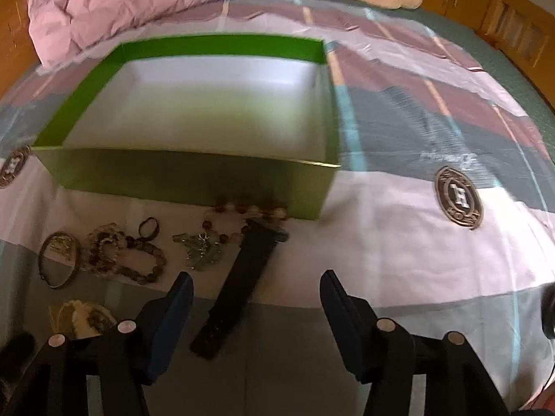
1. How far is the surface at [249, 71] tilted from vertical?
11°
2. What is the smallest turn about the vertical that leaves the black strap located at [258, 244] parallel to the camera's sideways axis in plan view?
62°
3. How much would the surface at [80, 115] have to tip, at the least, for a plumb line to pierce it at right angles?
88°
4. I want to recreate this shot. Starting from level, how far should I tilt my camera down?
61°
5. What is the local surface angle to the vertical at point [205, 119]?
90°
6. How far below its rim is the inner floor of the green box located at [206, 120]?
0.07 m
